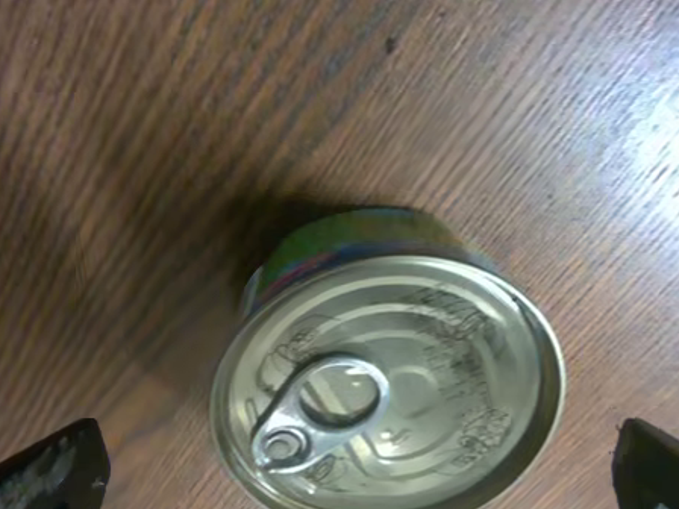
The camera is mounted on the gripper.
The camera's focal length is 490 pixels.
**Question:** What's the lateral misalignment of the small tin can relative to the jaws? (in mm)
**Answer:** Right 5 mm

**Question:** Need depth of the small tin can from the camera. (in mm)
**Answer:** Roughly 107 mm

